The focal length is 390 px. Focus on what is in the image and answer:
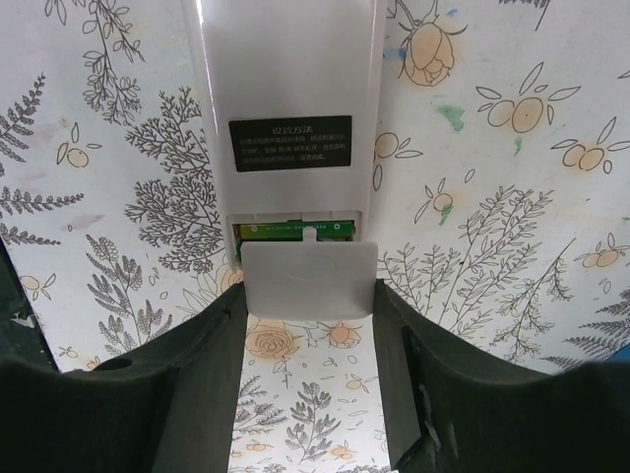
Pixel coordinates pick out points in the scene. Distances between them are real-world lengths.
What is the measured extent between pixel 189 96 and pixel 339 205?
0.061 m

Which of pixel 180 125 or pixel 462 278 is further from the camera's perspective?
pixel 462 278

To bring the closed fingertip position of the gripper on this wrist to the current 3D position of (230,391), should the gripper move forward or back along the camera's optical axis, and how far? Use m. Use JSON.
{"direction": "back", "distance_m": 0.041}

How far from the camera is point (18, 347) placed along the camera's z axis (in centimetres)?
20.1

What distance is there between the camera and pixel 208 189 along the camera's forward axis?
0.148 metres

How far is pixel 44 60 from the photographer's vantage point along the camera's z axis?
0.118 metres

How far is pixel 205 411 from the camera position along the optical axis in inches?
3.28

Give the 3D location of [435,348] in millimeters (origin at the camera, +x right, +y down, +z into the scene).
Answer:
(26, 23, 84)

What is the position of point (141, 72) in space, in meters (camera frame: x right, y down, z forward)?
(-0.055, -0.053, 0.121)

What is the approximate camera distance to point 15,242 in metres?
0.158

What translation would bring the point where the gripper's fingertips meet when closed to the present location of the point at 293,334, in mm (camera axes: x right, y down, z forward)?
(-10, 30, 54)

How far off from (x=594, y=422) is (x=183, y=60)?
0.427 feet

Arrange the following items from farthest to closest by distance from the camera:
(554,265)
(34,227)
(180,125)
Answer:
1. (554,265)
2. (34,227)
3. (180,125)

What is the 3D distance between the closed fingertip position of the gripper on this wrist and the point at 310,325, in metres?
0.056

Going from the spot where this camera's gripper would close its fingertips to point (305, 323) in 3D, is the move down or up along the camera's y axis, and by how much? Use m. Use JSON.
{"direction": "down", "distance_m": 0.023}

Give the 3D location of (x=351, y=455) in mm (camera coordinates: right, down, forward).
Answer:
(28, 165, 295)

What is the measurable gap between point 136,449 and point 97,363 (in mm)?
180

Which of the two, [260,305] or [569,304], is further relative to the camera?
[569,304]

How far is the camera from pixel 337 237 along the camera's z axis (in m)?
0.150

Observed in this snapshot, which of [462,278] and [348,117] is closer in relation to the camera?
[348,117]

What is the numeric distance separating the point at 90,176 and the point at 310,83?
91 millimetres

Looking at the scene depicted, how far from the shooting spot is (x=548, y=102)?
0.442ft

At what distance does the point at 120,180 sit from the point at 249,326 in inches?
3.70

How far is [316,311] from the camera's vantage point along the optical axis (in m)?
0.145

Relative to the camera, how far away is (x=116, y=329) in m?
0.193

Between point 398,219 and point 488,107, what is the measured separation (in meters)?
0.053

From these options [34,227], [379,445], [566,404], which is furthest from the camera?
[379,445]
